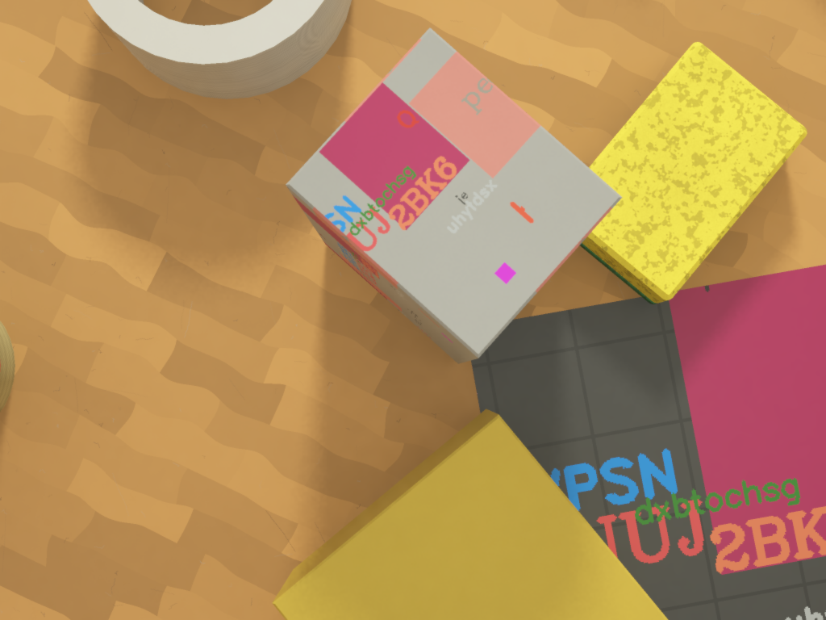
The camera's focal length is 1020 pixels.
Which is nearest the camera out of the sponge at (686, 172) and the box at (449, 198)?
The nearer one is the box.

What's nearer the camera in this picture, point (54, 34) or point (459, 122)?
Pretty sure it's point (459, 122).

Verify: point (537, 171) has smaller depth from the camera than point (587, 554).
yes

